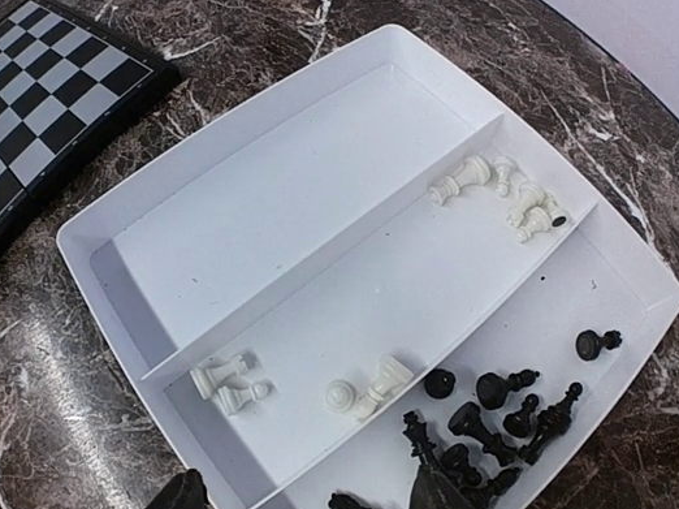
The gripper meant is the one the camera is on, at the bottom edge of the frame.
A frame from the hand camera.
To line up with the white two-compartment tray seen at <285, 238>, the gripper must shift left.
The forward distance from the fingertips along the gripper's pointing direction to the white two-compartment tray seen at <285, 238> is 18 centimeters.
